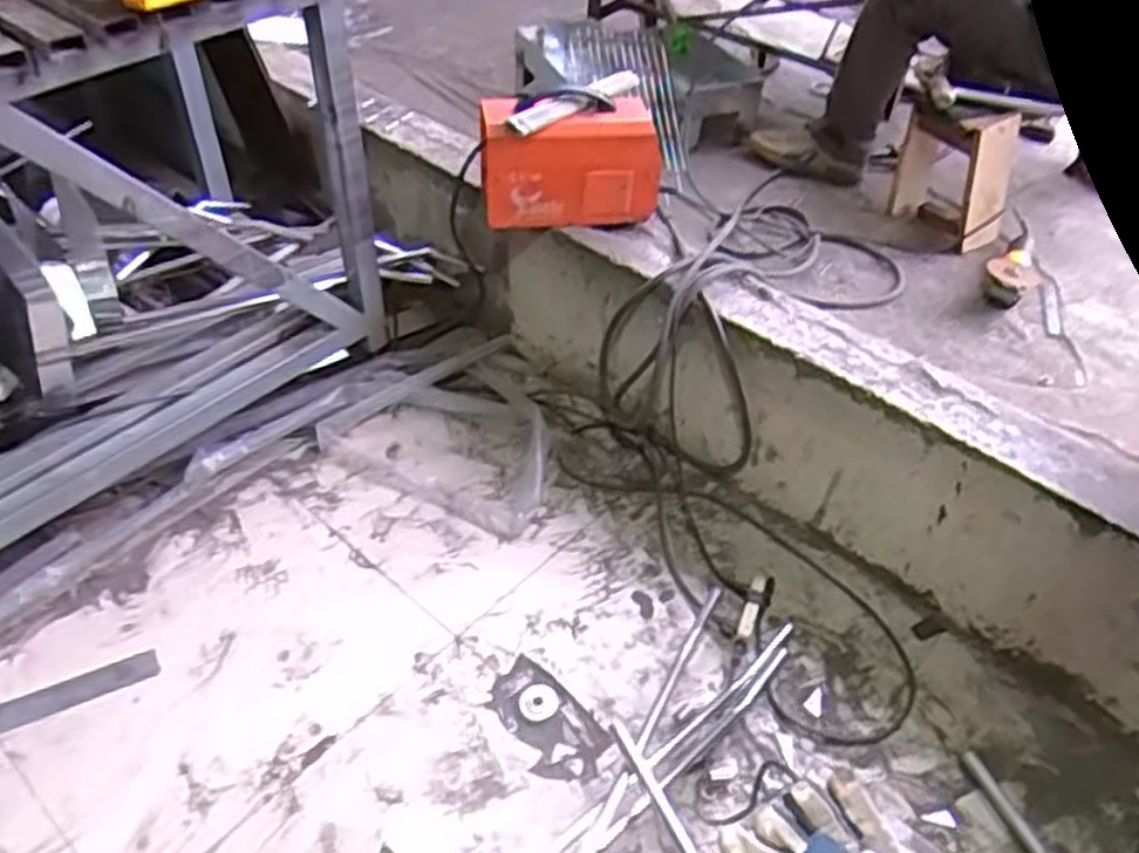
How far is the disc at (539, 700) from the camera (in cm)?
149.6
